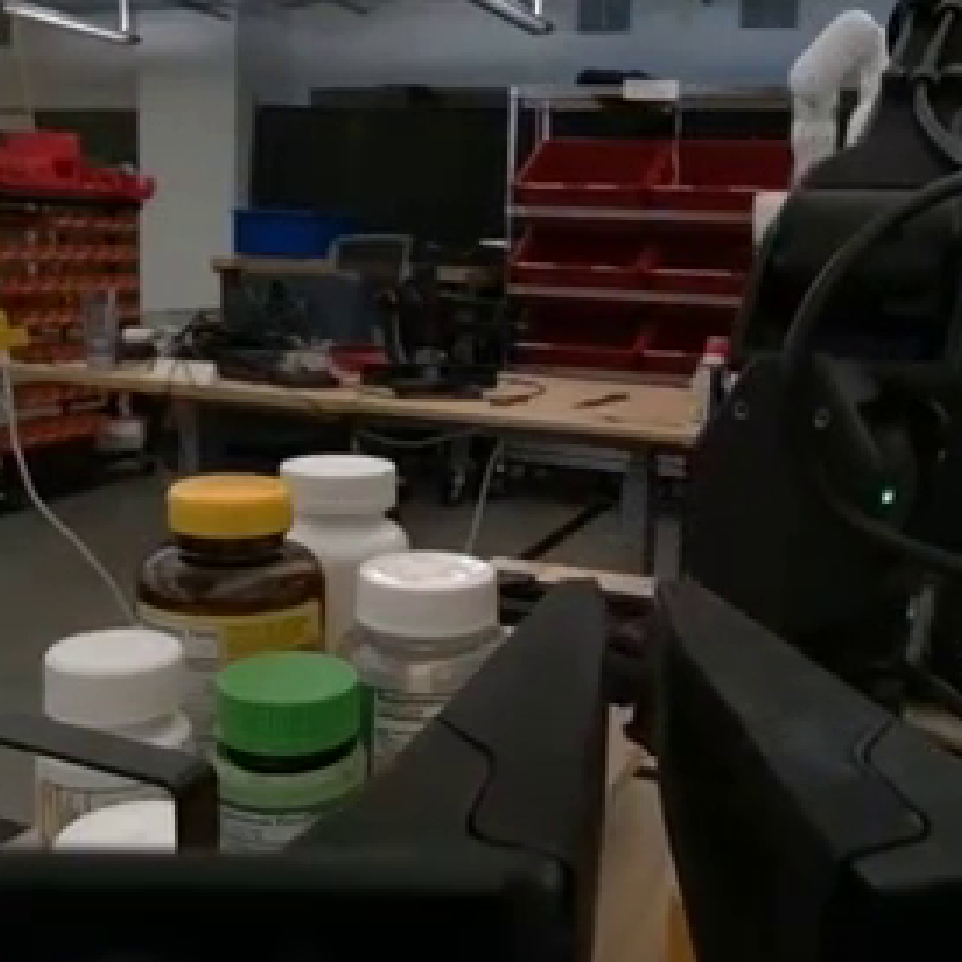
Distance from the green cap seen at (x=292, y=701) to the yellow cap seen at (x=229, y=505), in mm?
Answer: 116 millimetres.
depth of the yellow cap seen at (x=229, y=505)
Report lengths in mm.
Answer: 433 millimetres.
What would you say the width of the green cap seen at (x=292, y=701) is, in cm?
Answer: 4.3 centimetres.
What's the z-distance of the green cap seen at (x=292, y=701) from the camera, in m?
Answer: 0.341 metres.
